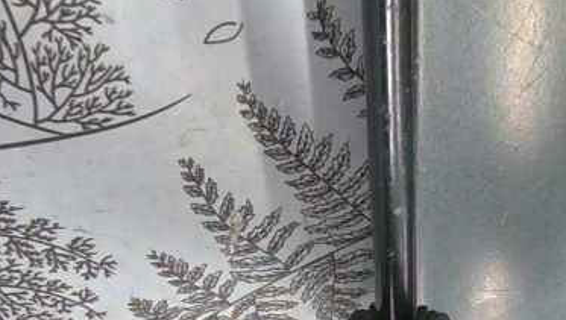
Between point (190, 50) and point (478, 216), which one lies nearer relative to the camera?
point (190, 50)

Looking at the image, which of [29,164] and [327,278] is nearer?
[29,164]

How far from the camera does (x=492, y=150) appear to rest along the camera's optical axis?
0.140 m

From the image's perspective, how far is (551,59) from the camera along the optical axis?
0.437 ft

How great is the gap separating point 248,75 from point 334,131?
20 millimetres

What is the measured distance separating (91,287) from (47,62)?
0.147ft

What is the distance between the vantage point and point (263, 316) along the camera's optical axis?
5.81 inches

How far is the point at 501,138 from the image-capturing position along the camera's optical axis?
0.458ft

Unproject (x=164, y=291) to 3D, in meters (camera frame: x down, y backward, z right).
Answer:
(0.028, -0.140, -0.024)

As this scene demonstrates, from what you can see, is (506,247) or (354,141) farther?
(506,247)

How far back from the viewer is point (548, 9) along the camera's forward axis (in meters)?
0.128

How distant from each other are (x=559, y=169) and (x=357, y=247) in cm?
5.2

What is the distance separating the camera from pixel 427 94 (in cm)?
13.1

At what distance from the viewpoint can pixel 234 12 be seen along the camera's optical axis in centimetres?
11.8

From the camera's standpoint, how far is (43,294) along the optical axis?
0.441ft

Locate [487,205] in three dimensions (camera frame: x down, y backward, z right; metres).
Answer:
(0.010, -0.147, 0.048)

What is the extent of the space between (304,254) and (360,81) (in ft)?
0.130

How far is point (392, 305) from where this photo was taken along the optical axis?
13.0 centimetres

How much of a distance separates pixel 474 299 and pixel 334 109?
0.218ft

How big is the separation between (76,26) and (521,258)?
0.362ft

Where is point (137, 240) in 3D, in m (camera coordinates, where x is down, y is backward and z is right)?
(0.016, -0.133, -0.027)
